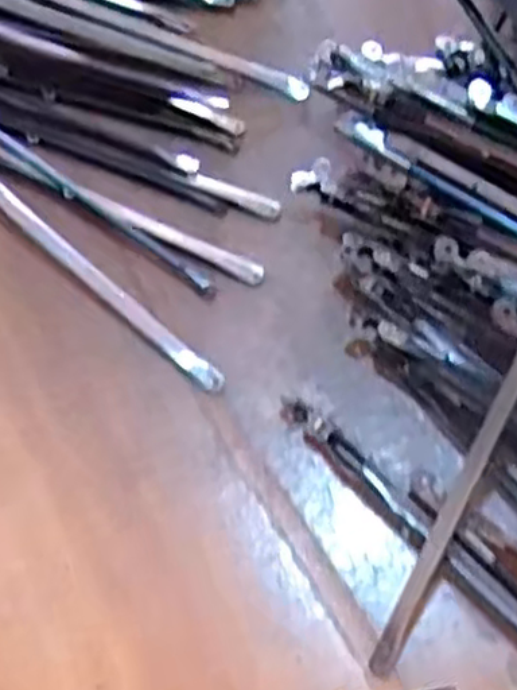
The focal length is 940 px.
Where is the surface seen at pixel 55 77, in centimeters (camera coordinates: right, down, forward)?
(-6.2, -8.2, 29.4)

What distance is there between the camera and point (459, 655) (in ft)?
0.710

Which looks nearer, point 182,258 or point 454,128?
point 454,128

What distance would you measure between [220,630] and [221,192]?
4.81 inches

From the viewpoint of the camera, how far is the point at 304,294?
10.36 inches

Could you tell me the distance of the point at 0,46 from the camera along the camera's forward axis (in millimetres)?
299

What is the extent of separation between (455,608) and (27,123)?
0.187 meters

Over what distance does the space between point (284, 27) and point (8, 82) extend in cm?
8.8

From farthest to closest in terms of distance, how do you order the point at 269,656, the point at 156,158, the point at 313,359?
1. the point at 156,158
2. the point at 313,359
3. the point at 269,656

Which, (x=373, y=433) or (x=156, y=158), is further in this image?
(x=156, y=158)

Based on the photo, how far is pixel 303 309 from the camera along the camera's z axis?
0.261 metres

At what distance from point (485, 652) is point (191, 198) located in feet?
0.484

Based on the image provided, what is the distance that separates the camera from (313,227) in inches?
10.64

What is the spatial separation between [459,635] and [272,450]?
0.210ft

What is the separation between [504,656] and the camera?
0.215m

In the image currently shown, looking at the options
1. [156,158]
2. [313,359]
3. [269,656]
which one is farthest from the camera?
[156,158]

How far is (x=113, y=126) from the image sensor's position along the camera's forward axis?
11.35 inches

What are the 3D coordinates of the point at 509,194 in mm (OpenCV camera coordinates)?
(66, -39, 239)

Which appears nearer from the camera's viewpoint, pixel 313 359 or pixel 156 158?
pixel 313 359

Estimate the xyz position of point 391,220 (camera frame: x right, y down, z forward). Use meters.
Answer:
(0.036, -0.034, 0.252)

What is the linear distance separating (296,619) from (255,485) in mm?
34

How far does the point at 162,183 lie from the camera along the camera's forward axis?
278 millimetres

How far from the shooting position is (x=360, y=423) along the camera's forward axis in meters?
0.244
